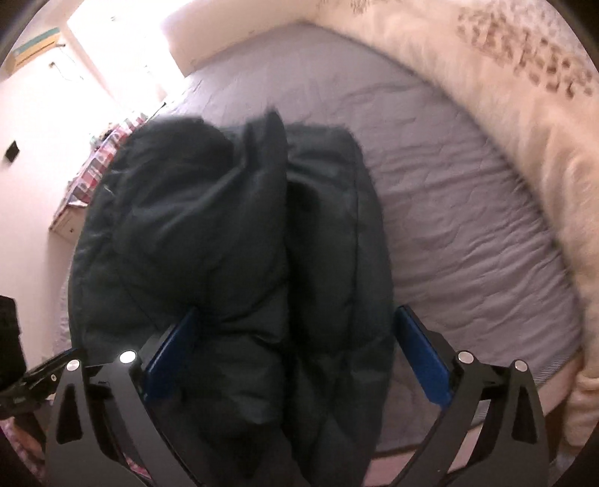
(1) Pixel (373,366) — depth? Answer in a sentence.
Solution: Pixel (373,366) lies at roughly 0.093 meters from the camera.
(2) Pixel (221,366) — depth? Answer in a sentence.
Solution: Pixel (221,366) lies at roughly 0.095 meters from the camera.
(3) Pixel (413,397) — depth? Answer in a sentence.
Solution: Pixel (413,397) lies at roughly 0.116 meters from the camera.
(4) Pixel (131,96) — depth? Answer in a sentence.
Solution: Pixel (131,96) lies at roughly 1.635 meters from the camera.
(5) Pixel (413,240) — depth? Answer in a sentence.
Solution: Pixel (413,240) lies at roughly 0.170 meters from the camera.
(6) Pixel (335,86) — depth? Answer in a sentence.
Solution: Pixel (335,86) lies at roughly 0.339 meters from the camera.
